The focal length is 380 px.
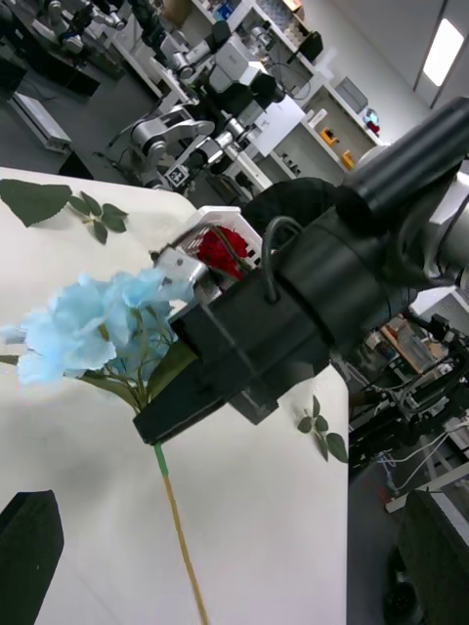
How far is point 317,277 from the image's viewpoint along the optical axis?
22.8 centimetres

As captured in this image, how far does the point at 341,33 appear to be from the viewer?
479.0 centimetres

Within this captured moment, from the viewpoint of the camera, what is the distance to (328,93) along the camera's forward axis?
16.540 ft

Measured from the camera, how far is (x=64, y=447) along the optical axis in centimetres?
32.6

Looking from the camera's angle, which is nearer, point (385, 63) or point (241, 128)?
point (241, 128)

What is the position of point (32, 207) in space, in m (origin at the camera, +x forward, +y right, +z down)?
(0.498, -0.261, -0.138)

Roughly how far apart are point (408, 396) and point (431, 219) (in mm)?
1041

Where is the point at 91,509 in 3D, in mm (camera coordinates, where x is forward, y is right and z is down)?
(309, -115, 160)

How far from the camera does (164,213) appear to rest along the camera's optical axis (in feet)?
2.90

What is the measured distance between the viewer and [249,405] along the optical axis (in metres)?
0.25

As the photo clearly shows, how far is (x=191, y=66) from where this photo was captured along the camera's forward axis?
212.7 centimetres

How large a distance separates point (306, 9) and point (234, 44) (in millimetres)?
3914

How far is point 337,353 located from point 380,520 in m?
2.73

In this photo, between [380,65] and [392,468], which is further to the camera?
[380,65]

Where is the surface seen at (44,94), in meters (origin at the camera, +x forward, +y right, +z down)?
(2.899, -1.438, -1.677)

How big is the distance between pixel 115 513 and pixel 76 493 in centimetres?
3.8

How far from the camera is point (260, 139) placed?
2.92 meters

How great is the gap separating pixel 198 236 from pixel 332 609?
0.63 meters

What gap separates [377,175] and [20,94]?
114.18 inches

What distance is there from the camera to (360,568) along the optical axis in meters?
1.95

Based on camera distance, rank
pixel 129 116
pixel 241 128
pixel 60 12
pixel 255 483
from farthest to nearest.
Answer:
pixel 129 116
pixel 60 12
pixel 241 128
pixel 255 483

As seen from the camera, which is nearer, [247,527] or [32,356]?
[32,356]

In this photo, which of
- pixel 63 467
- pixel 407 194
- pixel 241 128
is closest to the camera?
pixel 407 194
